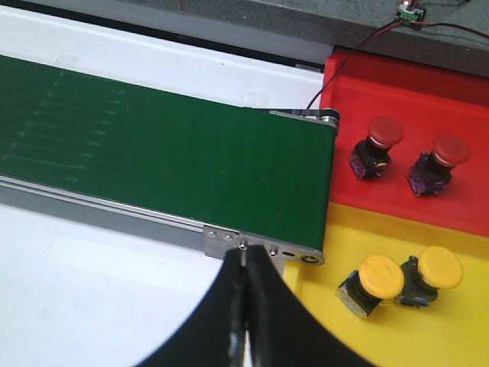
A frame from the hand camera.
What's the horizontal offset of the red button at <386, 130> from the tool tip in this view? Use a full sentence. Relative to the jaws, the side-to-side position of the red button at <386, 130> is 15.1 cm to the right.
For alignment with the yellow tray at <445, 334>, what lateral step should the arm take? Use a full sentence. The side offset from the fingertips to the yellow tray at <445, 334> works out to 19.4 cm to the right.
How distant is the yellow button at <440, 267> from the gripper fingertips? Use a full sentence. From the end effector fingertips to the yellow button at <440, 267> it is 27.4 cm.
Along the gripper's forward direction, how far do the fingertips have left to the red button at <386, 130>? Use a full sentence. The along-axis distance from the fingertips to the red button at <386, 130> works out to 30.3 cm.
